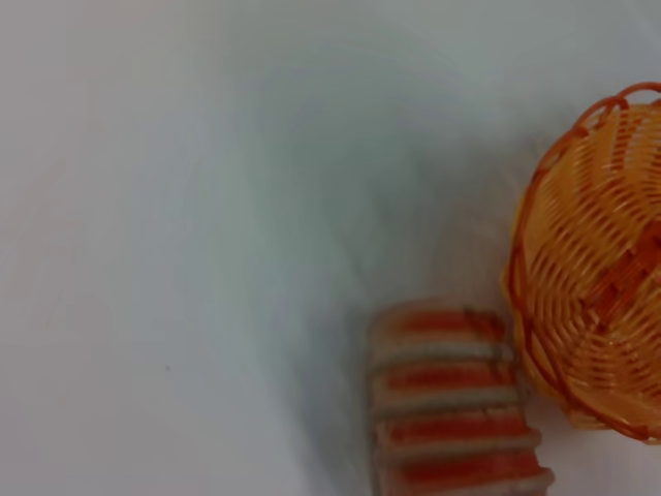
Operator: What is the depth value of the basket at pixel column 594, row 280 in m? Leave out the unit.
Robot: 0.274
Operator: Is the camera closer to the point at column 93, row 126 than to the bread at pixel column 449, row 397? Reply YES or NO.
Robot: NO
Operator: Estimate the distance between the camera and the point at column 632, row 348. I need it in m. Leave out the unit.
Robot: 0.265
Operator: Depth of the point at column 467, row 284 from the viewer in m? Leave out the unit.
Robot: 0.275
